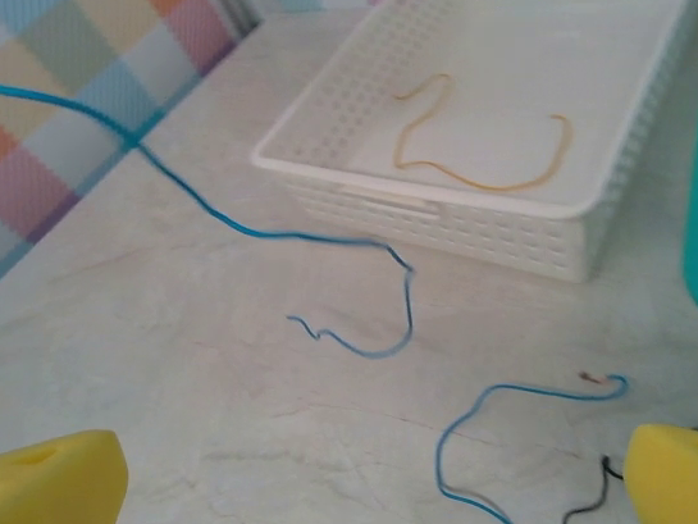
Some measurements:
distance camera the spot at pixel column 103, row 399
A) 10.6 cm B) 20.9 cm C) 41.0 cm
C) 41.0 cm

distance camera the spot at pixel column 31, row 490
A) 7.2 cm B) 11.6 cm C) 18.6 cm
A) 7.2 cm

distance camera the spot at pixel column 320, row 463
A) 14.6 cm B) 30.3 cm
B) 30.3 cm

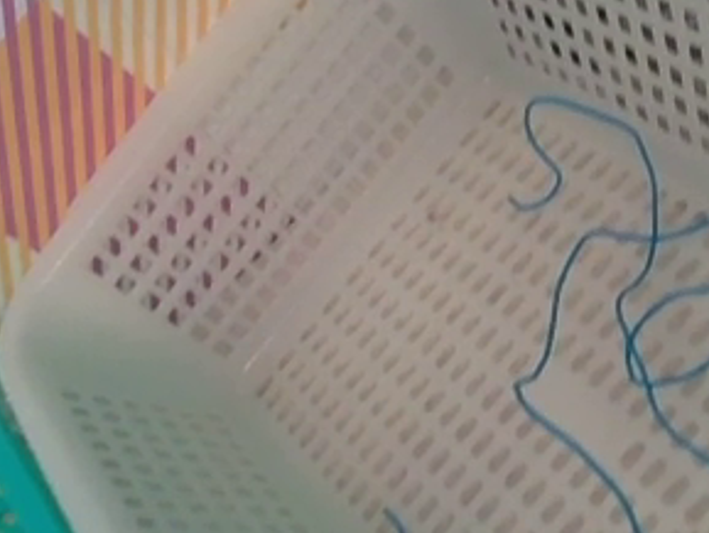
distance camera the spot at pixel column 545, row 435
A) 34.2 cm B) 24.1 cm
A) 34.2 cm

distance camera the spot at pixel column 526, row 359
A) 36.0 cm B) 72.2 cm
A) 36.0 cm

distance camera the spot at pixel column 555, row 381
A) 3.7 cm B) 16.5 cm C) 35.0 cm D) 7.8 cm
C) 35.0 cm

